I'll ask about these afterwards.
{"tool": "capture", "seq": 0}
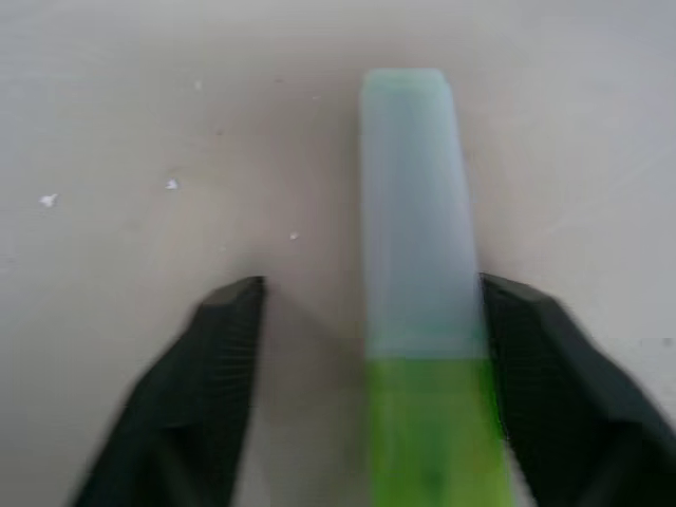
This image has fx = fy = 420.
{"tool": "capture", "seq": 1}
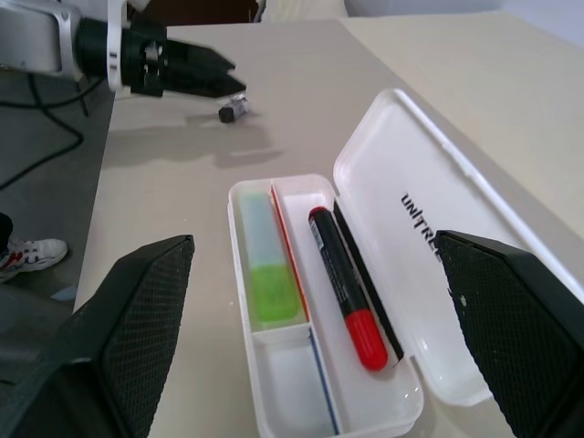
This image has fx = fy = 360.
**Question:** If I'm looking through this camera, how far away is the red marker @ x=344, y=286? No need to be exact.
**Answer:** Maybe 23 cm.

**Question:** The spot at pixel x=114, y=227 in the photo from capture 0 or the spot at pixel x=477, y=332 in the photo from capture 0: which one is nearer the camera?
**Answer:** The spot at pixel x=477, y=332 in the photo from capture 0 is closer.

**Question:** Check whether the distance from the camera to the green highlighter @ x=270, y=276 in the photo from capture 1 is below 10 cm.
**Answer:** no

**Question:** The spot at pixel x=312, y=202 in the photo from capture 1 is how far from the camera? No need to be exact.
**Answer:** Its depth is about 31 cm.

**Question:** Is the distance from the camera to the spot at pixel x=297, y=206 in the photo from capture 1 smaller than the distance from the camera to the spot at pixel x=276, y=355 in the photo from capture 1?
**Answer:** no

